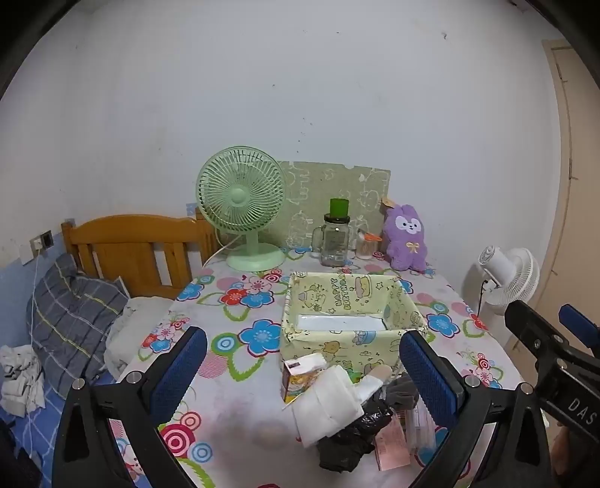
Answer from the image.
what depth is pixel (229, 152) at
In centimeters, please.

It's about 45.3 cm away.

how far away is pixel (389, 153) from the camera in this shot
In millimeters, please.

The camera is 648 mm from pixel (389, 153).

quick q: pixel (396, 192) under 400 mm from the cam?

No

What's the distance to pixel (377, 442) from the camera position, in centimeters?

Estimated at 20.2 cm.

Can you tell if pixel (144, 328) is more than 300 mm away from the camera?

Yes

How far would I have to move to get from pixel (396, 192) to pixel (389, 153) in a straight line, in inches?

Around 5.2 in.

